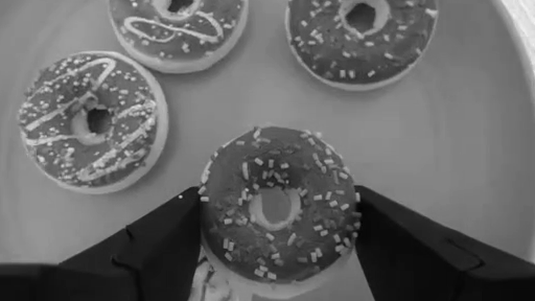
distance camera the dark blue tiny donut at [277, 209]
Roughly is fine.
Approx. 11 cm.
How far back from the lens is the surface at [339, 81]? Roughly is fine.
Approx. 11 cm.
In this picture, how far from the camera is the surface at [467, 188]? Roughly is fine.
Approx. 12 cm.
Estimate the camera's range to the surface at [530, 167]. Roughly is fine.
Approx. 11 cm.
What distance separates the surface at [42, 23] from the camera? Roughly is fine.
Approx. 11 cm.
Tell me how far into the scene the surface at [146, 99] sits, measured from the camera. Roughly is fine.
Approx. 11 cm.
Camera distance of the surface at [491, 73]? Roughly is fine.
Approx. 11 cm.
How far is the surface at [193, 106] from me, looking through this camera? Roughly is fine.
Approx. 12 cm.
